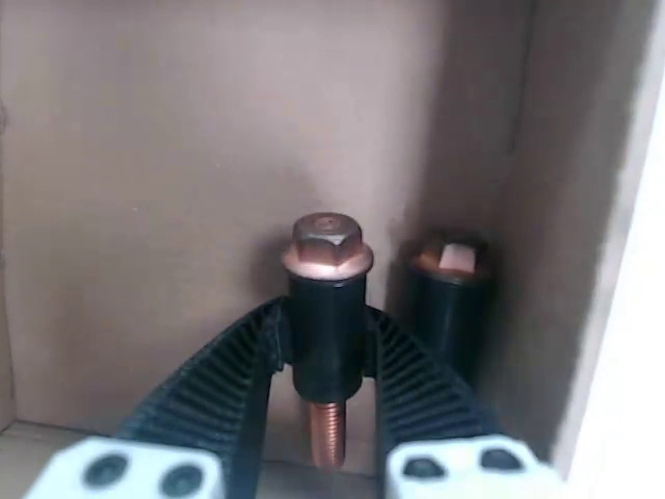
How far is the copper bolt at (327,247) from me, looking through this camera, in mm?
108 mm.
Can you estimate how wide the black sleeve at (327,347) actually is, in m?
0.020 m.
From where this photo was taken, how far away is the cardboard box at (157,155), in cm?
13.2 cm.
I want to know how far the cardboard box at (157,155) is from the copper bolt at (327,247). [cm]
6.1 cm.
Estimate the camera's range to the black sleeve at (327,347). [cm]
12.0 cm.
